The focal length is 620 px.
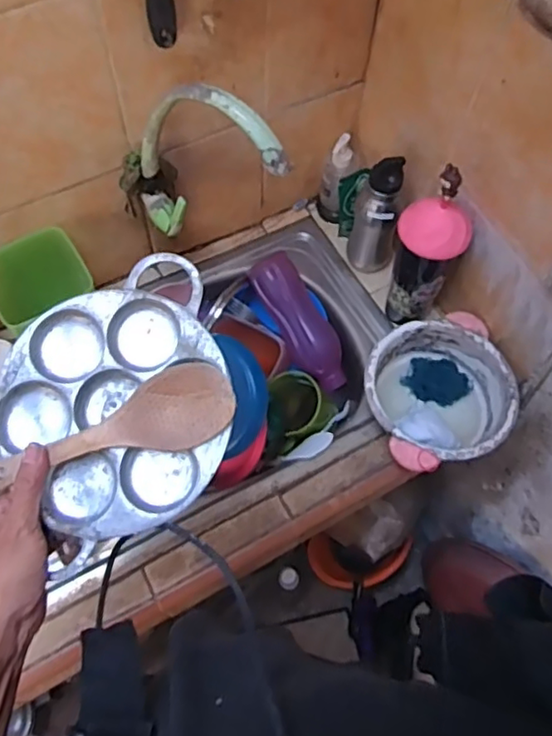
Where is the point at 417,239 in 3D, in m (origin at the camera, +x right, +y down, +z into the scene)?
(0.177, -0.163, 0.766)

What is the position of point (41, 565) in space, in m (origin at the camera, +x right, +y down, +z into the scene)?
(-0.168, 0.139, 0.449)

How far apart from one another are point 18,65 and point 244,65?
273 mm

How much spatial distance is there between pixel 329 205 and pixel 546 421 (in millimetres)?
474

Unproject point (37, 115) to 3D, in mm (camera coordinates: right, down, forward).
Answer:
(-262, -278, 644)

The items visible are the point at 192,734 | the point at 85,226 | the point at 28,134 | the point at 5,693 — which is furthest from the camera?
the point at 85,226

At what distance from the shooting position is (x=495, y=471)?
3.377 feet

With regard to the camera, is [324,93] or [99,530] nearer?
[99,530]

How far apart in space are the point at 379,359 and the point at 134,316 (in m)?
0.426

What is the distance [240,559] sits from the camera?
0.801m

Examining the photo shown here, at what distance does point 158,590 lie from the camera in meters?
0.776

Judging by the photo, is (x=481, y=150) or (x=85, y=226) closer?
(x=481, y=150)

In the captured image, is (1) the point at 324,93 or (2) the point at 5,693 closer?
(2) the point at 5,693

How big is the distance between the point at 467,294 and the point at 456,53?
32.8cm

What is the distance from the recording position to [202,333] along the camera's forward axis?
496 mm

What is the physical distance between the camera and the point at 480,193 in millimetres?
750

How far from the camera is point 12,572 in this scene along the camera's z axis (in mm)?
437

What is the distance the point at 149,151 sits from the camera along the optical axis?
0.708 meters

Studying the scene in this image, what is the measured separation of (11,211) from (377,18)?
530 mm

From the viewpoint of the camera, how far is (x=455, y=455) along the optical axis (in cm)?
78.6

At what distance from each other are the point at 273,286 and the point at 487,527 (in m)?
0.573

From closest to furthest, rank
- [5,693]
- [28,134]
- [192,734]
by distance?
[192,734]
[5,693]
[28,134]

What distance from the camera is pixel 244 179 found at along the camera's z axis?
90.4cm
